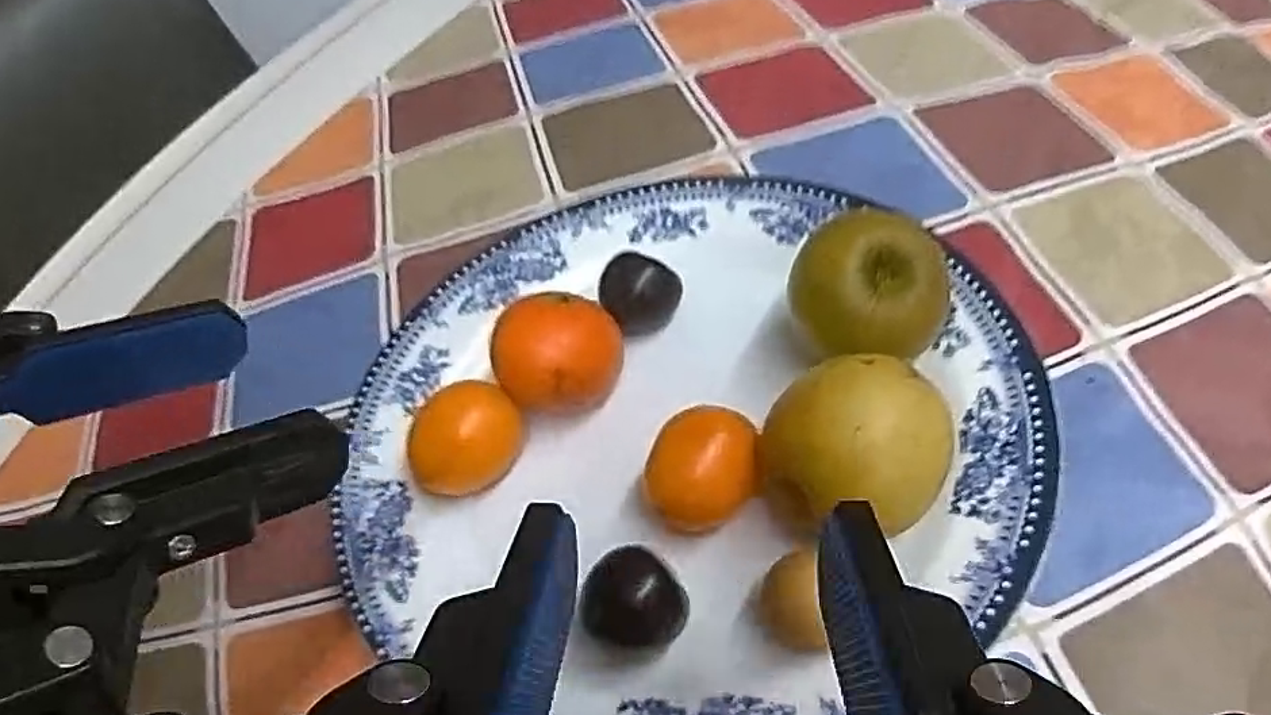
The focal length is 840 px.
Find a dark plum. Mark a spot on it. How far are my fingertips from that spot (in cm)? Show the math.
Where the fingertips would meet: at (704, 531), depth ≈ 12.9 cm
Dark plum: at (641, 292), depth ≈ 26.7 cm
Ahead = object depth - fingertip depth = 26.7 - 12.9 = 13.8 cm
Right of the fingertips ≈ -1.9 cm
Down from the fingertips ≈ -4.0 cm
Straight-line distance = √(ahead² + right² + down²) = √(13.8² + (-1.9)² + (-4.0)²) = 14.5 cm
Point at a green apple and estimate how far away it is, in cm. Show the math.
Location: (868, 281)
Edges: (789, 280), (949, 285)
Size in the image = √((949 - 789)² + (285 - 280)²) = 160 px
Physical size ≈ 4.6 cm
Depth = focal length × physical size / size in the image = 840 × 4.6 / 160 = 24.1 cm
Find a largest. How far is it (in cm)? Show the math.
Location: (557, 349)
Edges: (490, 354), (624, 354)
Size in the image = 624 - 490 = 134 px
Physical size ≈ 4.0 cm
Depth = focal length × physical size / size in the image = 840 × 4.0 / 134 = 25.1 cm
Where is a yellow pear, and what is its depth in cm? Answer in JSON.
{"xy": [857, 444], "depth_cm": 19.2}
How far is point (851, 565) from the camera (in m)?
0.10
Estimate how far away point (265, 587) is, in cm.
22.8
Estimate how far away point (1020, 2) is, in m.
0.41
